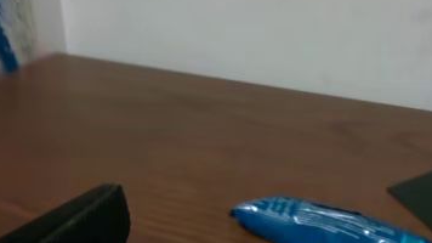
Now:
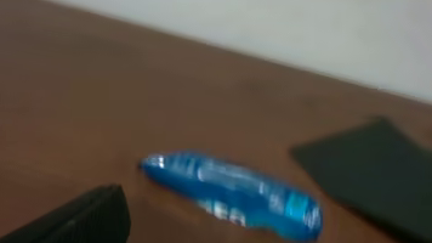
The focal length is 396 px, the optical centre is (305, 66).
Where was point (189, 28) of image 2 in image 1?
[270, 76]
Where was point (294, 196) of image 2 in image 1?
[406, 237]
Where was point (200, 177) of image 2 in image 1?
[297, 220]
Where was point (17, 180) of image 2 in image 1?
hidden
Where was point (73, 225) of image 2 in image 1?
on the gripper
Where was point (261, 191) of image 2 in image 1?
[367, 231]
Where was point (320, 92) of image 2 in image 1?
[414, 127]
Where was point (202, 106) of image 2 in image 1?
[290, 150]
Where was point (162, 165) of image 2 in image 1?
[255, 209]
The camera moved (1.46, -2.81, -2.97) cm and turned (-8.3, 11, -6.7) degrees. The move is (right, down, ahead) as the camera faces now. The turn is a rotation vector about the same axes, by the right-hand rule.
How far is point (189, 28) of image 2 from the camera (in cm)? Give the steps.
Match in image 1: (270, 76)
Lens distortion: small
Without the rotation = (270, 76) rotated by (8.3, -11, 6.7) degrees = (193, 9)
Parallax in y = 9 - 28 = -19 px
Pixels from centre = 9 - 66 = -57 px
Depth = (focal length × move down - pixels from centre × move ahead) / parallax = (396 × (-2.81) - (-57) × (-2.97)) / (-19) = (-1112.76 - 169.29) / (-19) = -1282.05 / (-19) = 67.5 cm
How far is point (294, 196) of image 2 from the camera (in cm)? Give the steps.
Match in image 1: (406, 237)
Lens distortion: small
Without the rotation = (406, 237) rotated by (8.3, -11, 6.7) degrees = (309, 175)
Parallax in y = 175 - 196 = -21 px
Pixels from centre = 175 - 66 = 109 px
Depth = (focal length × move down - pixels from centre × move ahead) / parallax = (396 × (-2.81) - 109 × (-2.97)) / (-21) = (-1112.76 - (-323.73)) / (-21) = -789.03 / (-21) = 37.6 cm
